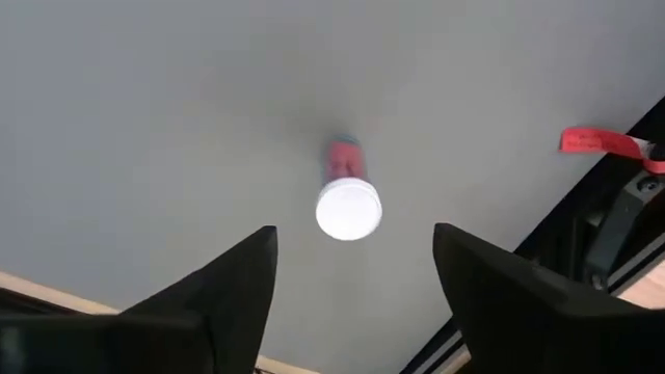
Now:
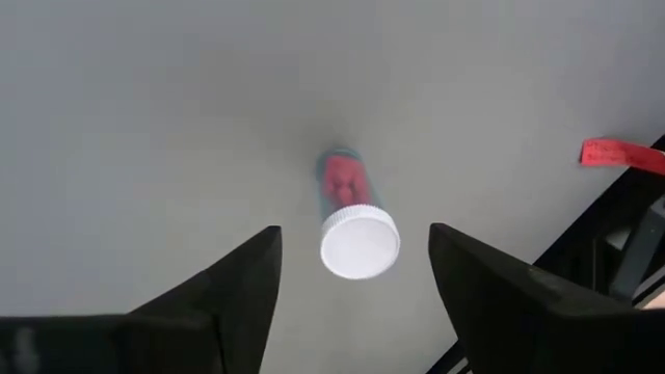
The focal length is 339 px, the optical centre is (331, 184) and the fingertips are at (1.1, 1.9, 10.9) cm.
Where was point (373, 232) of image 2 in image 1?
[360, 198]
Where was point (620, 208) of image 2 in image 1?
[599, 191]
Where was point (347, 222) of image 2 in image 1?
[338, 191]
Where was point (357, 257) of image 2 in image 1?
[347, 220]
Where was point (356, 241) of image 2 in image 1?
[346, 206]
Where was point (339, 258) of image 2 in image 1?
[332, 221]
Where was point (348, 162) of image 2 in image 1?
[347, 147]
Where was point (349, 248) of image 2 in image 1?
[340, 213]
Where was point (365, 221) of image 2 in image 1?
[353, 189]
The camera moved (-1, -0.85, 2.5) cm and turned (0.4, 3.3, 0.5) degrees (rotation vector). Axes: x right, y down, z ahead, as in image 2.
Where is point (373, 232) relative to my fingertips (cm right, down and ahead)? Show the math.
In image 1: (360, 198)
Lens distortion: small
Without the rotation = (360, 198) rotated by (-0.4, -3.3, -0.5) degrees = (341, 200)
Parallax in x = 341 - 373 = -32 px
Pixels from centre = 341 - 331 = 10 px
Depth = (focal length · move right - pixels from centre · move ahead) / parallax = (339 · (-1) - 10 · 2.5) / (-32) = (-339 - 25) / (-32) = -364 / (-32) = 11.4 cm
Right of the camera = (x - centre x) · depth / focal length = (373 - 331) · 11.4 / 339 = 1.4 cm
Down from the camera = (y - centre y) · depth / focal length = (232 - 184) · 11.4 / 339 = 1.6 cm
Offset = (right, down, depth) - fingertips = (1.4, 1.6, 11.4) - (1.1, 1.9, 10.9) = (0.3, -0.3, 0.5) cm
If I closed now, would that point be between the fingertips? maybe
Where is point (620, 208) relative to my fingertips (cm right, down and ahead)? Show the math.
In image 1: (599, 191)
Lens distortion: small
Without the rotation = (599, 191) rotated by (-0.4, -3.3, -0.5) degrees = (569, 191)
Parallax in x = 569 - 620 = -51 px
Pixels from centre = 569 - 331 = 238 px
Depth = (focal length · move right - pixels from centre · move ahead) / parallax = (339 · (-1) - 238 · 2.5) / (-51) = (-339 - 595) / (-51) = -934 / (-51) = 18.3 cm
Right of the camera ≈ 15.9 cm
Down from the camera ≈ 1.3 cm
Offset = (right, down, depth) - fingertips = (15.9, 1.3, 18.3) - (1.1, 1.9, 10.9) = (14.8, -0.6, 7.4) cm
If I closed now, would that point be between the fingertips? no
